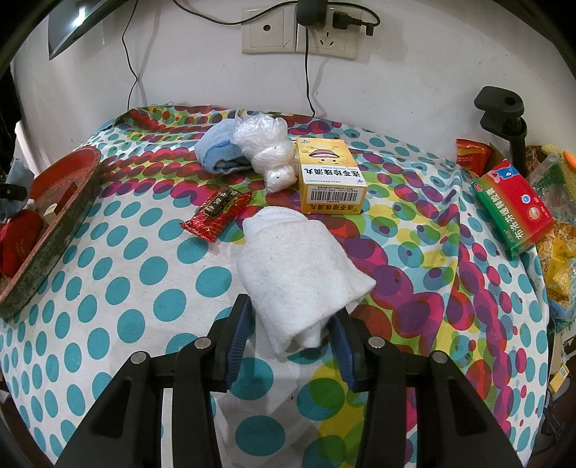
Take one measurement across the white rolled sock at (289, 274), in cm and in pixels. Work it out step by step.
Physical size ≈ 5.2 cm
Endpoints: (253, 308), (333, 236)
Size in the image = √((333 - 253)² + (308 - 236)²) = 108 px
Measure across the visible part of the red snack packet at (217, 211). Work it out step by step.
Physical size ≈ 2.5 cm
Endpoints: (207, 199), (229, 224)
Size in the image = √((229 - 207)² + (224 - 199)²) = 33 px
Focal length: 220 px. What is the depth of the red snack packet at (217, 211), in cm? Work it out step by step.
Distance = focal length × physical size / size in the image = 220 × 2.5 / 33 = 16.7 cm
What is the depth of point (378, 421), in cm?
4.1
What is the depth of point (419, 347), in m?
0.10
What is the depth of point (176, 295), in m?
0.13
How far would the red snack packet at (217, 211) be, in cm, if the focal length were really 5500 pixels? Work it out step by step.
Distance = focal length × physical size / size in the image = 5500 × 2.5 / 33 = 416.7 cm
